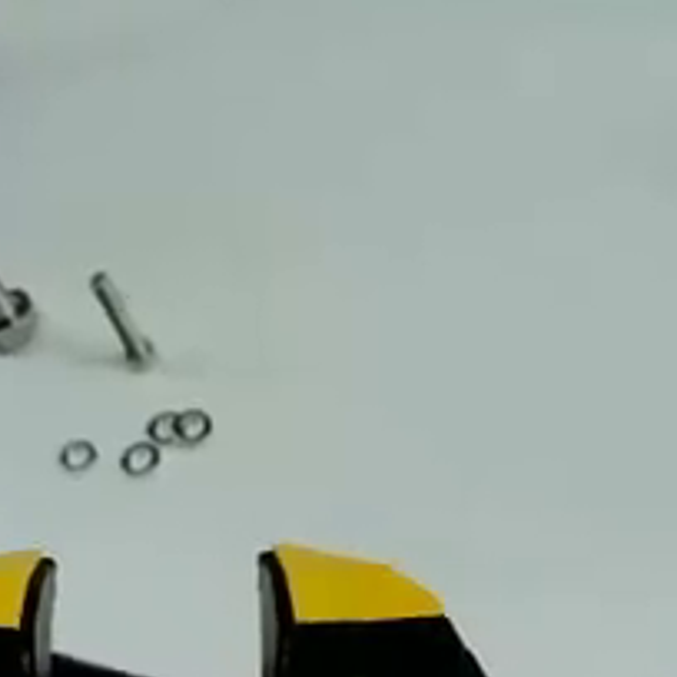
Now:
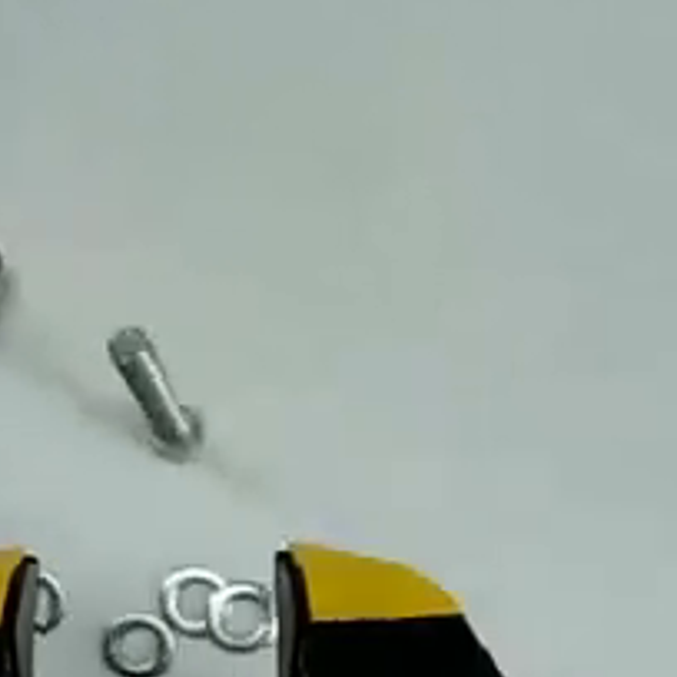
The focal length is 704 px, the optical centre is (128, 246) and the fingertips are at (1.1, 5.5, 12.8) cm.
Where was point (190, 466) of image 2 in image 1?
[151, 372]
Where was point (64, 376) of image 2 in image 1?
[70, 346]
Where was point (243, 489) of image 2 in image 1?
[182, 375]
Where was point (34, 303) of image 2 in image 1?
[54, 316]
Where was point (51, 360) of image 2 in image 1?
[64, 340]
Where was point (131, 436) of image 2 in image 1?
[113, 364]
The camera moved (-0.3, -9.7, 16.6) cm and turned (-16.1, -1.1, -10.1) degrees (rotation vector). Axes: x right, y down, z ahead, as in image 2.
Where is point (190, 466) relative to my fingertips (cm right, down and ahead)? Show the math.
In image 1: (151, 372)
Lens distortion: small
Corrected for the turn = (151, 372) rotated by (16.1, 1.1, 10.1) degrees = (159, 177)
Parallax in y = 177 - 466 = -289 px
Pixels from centre = 177 - 246 = -69 px
Depth = (focal length * move down - pixels from centre * move ahead) / parallax = (704 * (-9.7) - (-69) * 16.6) / (-289) = (-6828.8 - (-1145.4)) / (-289) = -5683.4 / (-289) = 19.7 cm
Right of the camera ~ 1.8 cm
Down from the camera ~ 6.4 cm
From the fingertips = (right, down, depth) - fingertips = (1.8, 6.4, 19.7) - (1.1, 5.5, 12.8) = (0.7, 0.9, 6.9) cm
If I closed now, would that point be between the fingertips? no
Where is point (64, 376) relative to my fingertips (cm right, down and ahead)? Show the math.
In image 1: (70, 346)
Lens distortion: small
Corrected for the turn = (70, 346) rotated by (16.1, 1.1, 10.1) degrees = (84, 137)
Parallax in y = 137 - 376 = -239 px
Pixels from centre = 137 - 246 = -109 px
Depth = (focal length * move down - pixels from centre * move ahead) / parallax = (704 * (-9.7) - (-109) * 16.6) / (-239) = (-6828.8 - (-1809.4)) / (-239) = -5019.4 / (-239) = 21.0 cm
Right of the camera = (x - centre x) * depth / focal length = (64 - 128) * 21.0 / 704 = -1.9 cm
Down from the camera = (y - centre y) * depth / focal length = (376 - 246) * 21.0 / 704 = 3.9 cm
From the fingertips = (right, down, depth) - fingertips = (-1.9, 3.9, 21.0) - (1.1, 5.5, 12.8) = (-3.0, -1.6, 8.2) cm
If I closed now, would that point be between the fingertips? no
